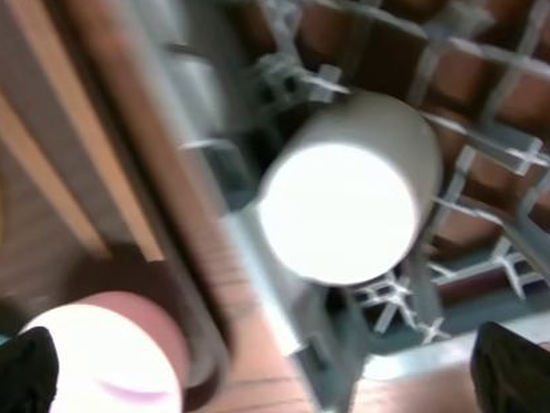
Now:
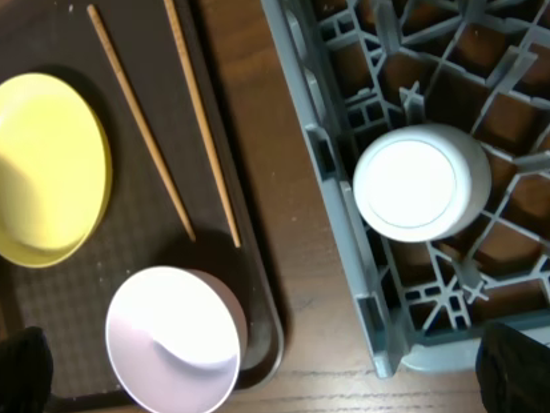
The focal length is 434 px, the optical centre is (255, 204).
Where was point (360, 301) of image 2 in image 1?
[297, 353]
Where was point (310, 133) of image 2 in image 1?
[199, 151]
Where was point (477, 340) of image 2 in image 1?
[438, 341]
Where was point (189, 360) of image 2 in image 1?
[131, 384]
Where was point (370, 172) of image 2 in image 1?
[283, 200]
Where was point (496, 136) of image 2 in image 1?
[441, 96]
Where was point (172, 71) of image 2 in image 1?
[34, 52]
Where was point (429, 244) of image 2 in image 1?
hidden
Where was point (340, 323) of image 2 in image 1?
hidden
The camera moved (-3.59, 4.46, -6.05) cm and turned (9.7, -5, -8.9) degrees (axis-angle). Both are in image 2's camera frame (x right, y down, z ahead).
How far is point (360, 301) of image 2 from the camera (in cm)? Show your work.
In image 1: (297, 353)
Lens distortion: small
Corrected for the turn = (297, 353) rotated by (-9.7, 5, 8.9) degrees = (309, 451)
Shift in y = 451 − 301 = 150 px
Pixels from centre = 451 − 204 = 247 px
Depth = (focal length × move down − pixels from centre × move ahead) ÷ shift = (434 × 4.46 − 247 × (-6.05)) ÷ 150 = (1935.64 − (-1494.35)) ÷ 150 = 3429.99 ÷ 150 = 22.9 cm
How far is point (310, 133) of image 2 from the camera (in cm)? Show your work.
In image 1: (199, 151)
Lens distortion: small
Corrected for the turn = (199, 151) rotated by (-9.7, 5, 8.9) degrees = (240, 220)
Shift in y = 220 − 133 = 87 px
Pixels from centre = 220 − 204 = 16 px
Depth = (focal length × move down − pixels from centre × move ahead) ÷ shift = (434 × 4.46 − 16 × (-6.05)) ÷ 87 = (1935.64 − (-96.8)) ÷ 87 = 2032.44 ÷ 87 = 23.4 cm
